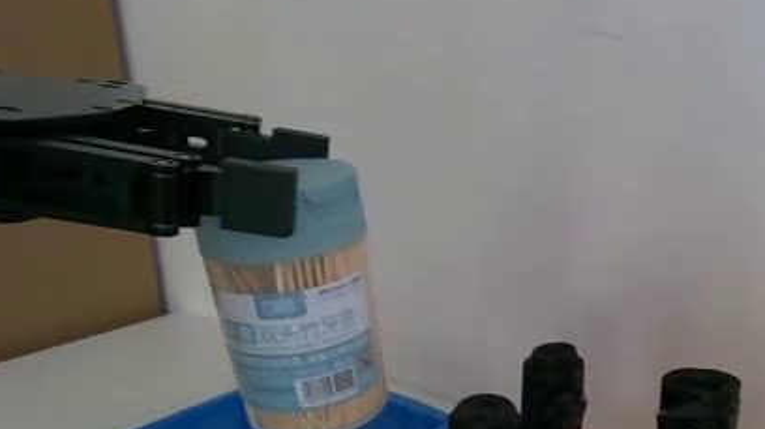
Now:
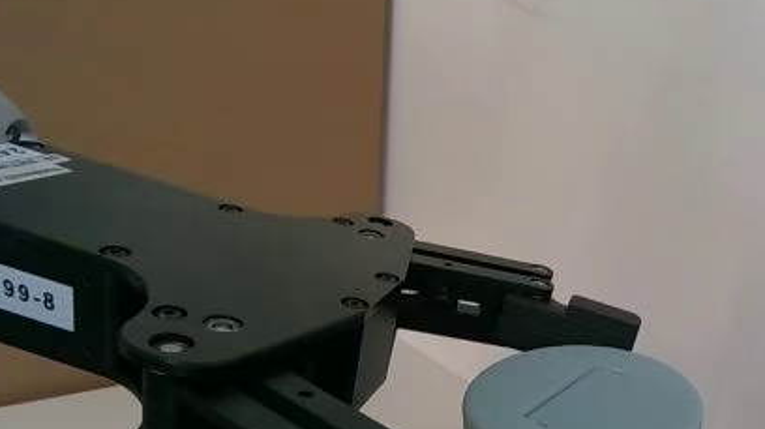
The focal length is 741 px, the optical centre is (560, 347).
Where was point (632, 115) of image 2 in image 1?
[371, 51]
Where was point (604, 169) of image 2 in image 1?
[355, 105]
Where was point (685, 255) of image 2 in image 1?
[439, 171]
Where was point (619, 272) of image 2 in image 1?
[386, 198]
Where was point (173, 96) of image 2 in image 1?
out of view
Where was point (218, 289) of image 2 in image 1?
out of view
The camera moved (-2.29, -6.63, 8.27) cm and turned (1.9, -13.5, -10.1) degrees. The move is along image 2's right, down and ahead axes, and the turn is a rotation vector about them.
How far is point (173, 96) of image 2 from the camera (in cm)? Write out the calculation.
Same point in image 1: out of view, so can't triangulate
Estimated depth: about 68.1 cm
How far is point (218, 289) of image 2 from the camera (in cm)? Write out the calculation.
Same point in image 1: out of view, so can't triangulate
Estimated depth: about 12.9 cm
